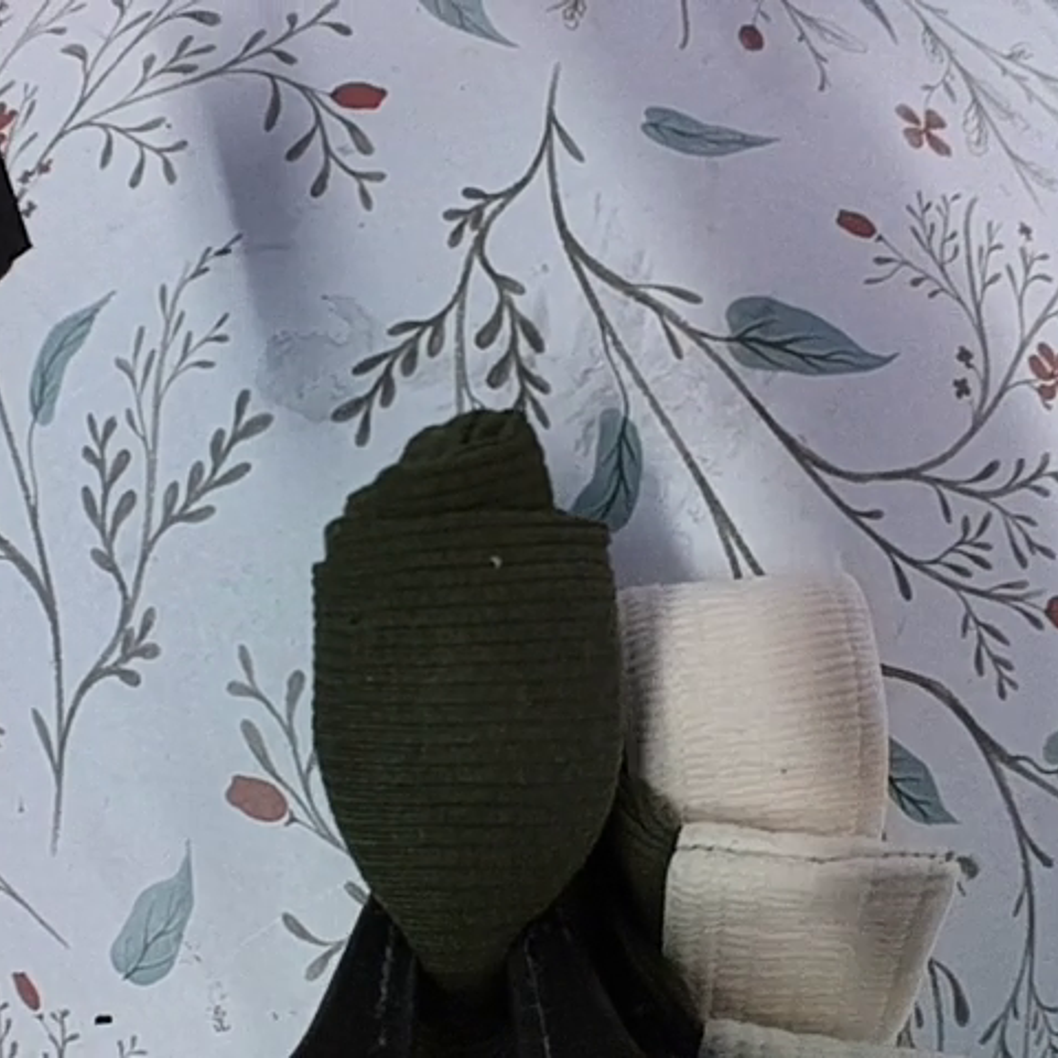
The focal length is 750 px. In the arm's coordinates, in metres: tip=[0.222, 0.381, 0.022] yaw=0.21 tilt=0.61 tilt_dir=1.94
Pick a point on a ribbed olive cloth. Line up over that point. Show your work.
Ribbed olive cloth: at (468, 737)
Where the gripper would land: (476, 872)
Error right in the image ≈ 0.004 m
Error up in the image ≈ 0.027 m
Image right, in the arm's axes = (cos(yaw), sin(yaw)) = (cos(0.21), sin(0.21)) = (0.978, 0.208)
Image up, in the arm's axes = (-sin(yaw), cos(yaw)) = (-0.208, 0.978)
Move = error right * image right + error up * image up = 0.004 * (0.978, 0.208) + 0.027 * (-0.208, 0.978) = (-0.002, 0.027) m
Goal = tip + move = (0.222, 0.381) + (-0.002, 0.027) = (0.220, 0.408) m
Length of the move = sqrt((-0.002)^2 + 0.027^2) = 0.027 m
Lined up already (within 0.02 m)? 0.027 >= 0.02, so no
